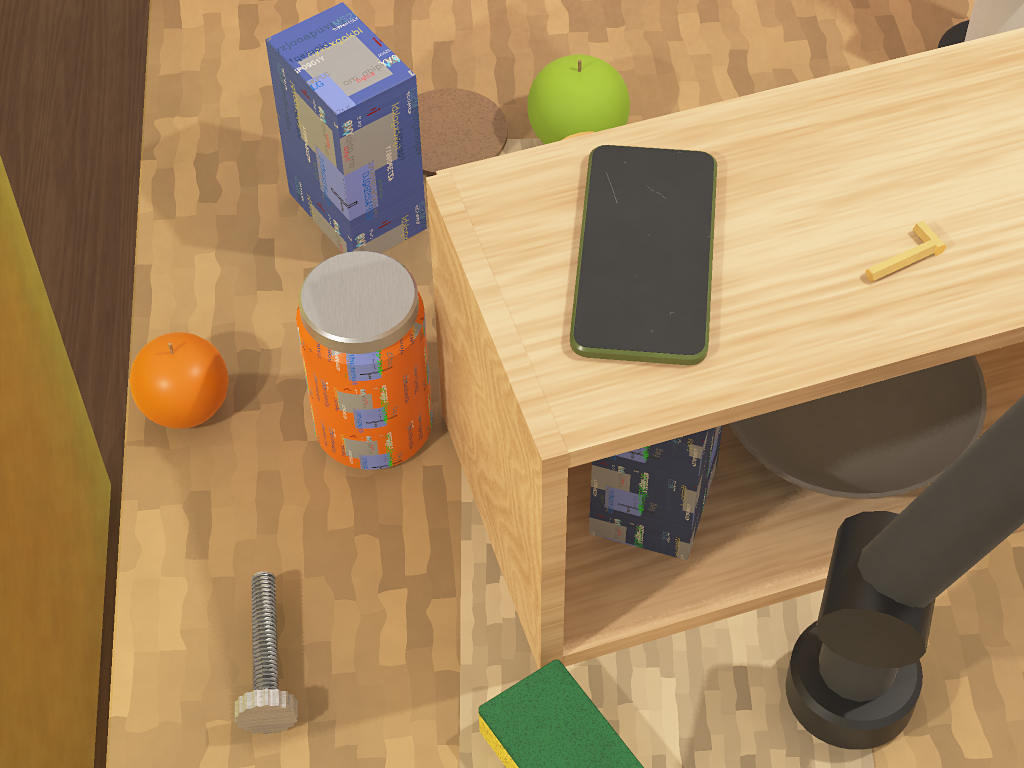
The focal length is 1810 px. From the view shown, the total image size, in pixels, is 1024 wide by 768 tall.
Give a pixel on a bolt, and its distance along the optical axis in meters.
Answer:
[265,695], 1.091 meters

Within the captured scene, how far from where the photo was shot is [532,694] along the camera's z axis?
1095 millimetres

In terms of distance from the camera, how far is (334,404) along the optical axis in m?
1.175

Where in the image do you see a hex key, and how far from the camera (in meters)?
(909,255), 1.020 meters

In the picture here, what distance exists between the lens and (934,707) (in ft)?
3.687

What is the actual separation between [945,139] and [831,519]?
26.2cm

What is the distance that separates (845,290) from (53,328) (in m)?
1.245

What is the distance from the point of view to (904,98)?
43.52 inches

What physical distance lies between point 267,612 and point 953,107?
1.725ft

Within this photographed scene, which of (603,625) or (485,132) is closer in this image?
(603,625)

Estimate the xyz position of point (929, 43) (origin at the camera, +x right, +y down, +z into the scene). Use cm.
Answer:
(34.1, -27.8, 148.1)

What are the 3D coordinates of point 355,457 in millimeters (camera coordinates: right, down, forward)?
(-105, 49, 1218)

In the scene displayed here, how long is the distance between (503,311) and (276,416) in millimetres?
307

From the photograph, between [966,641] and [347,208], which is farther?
[347,208]

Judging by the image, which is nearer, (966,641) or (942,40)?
(966,641)

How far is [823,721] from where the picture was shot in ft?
3.566

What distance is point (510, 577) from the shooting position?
1154 millimetres

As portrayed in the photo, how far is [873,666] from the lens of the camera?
1.030m

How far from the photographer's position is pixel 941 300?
1.010 meters
